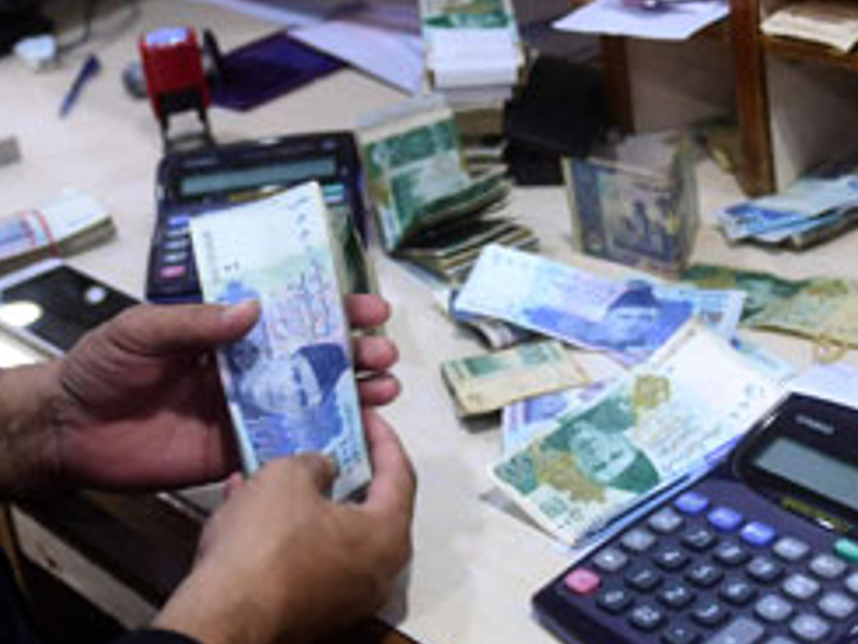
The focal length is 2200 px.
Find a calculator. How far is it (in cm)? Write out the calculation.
Pixel: (243, 187)
Opposite edges: (155, 229), (362, 173)
Apparent size = √((362 - 155)² + (229 - 173)²) = 214 px
Actual size ≈ 13.4 cm
Distance = focal length · actual size / apparent size = 2200 · 13.4 / 214 = 137.8 cm
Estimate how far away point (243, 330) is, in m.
1.069
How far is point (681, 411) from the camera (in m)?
1.130
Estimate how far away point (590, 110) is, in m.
1.431
